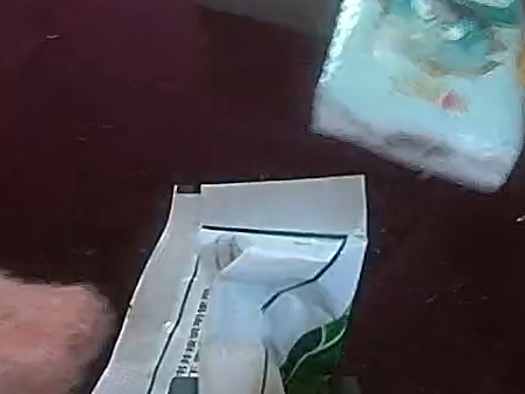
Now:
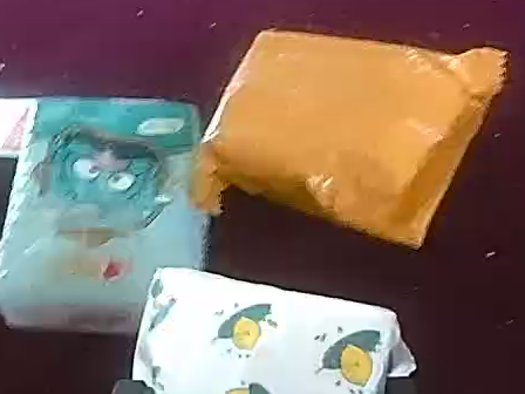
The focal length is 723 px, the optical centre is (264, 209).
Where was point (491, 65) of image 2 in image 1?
out of view
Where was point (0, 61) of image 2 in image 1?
out of view
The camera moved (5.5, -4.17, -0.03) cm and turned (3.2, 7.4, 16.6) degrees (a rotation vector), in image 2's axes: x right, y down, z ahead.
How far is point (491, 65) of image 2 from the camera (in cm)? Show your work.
In image 1: out of view, so can't triangulate
Estimated depth ~ 19.3 cm
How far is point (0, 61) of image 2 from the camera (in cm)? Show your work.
In image 1: out of view, so can't triangulate
Estimated depth ~ 33.2 cm
